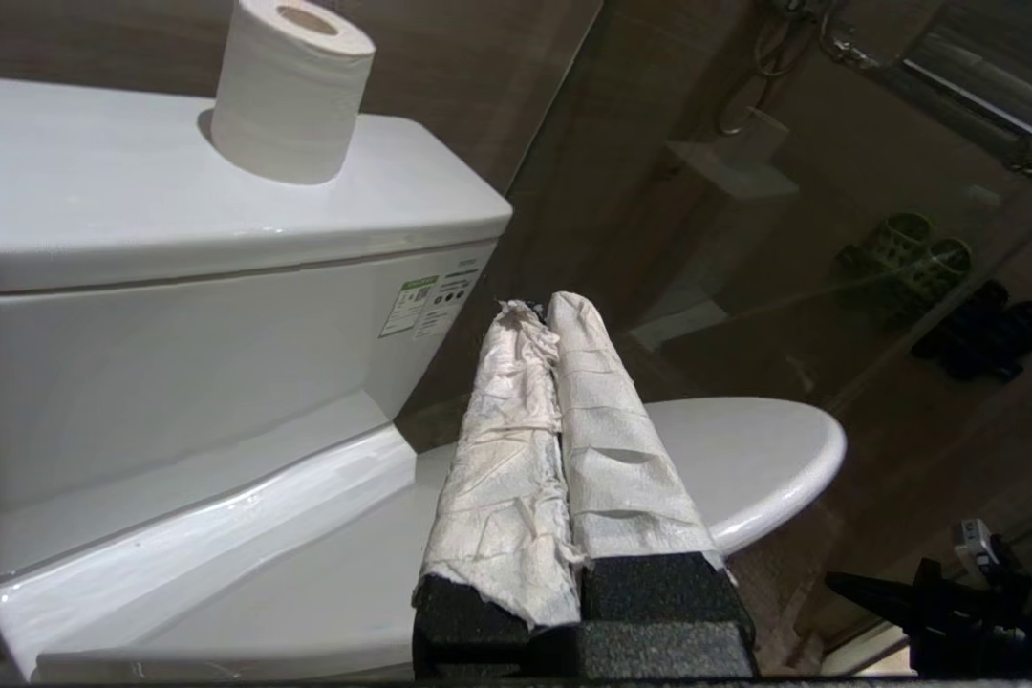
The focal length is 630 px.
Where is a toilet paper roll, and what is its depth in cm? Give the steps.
Position in the image: (298, 53)
Endpoints: (222, 71), (358, 109)
Span in pixels = sqrt((358 - 222)**2 + (109 - 71)**2) = 141 px
Real span ~ 8.5 cm
Distance from the camera = focal length * real span / span in pixels = 630 * 8.5 / 141 = 38.0 cm
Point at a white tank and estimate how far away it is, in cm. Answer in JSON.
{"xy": [192, 311], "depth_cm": 36.8}
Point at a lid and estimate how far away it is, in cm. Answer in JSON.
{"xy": [69, 187], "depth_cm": 32.0}
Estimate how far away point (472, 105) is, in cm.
80.1
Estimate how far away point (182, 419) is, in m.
0.431
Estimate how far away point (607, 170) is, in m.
1.094
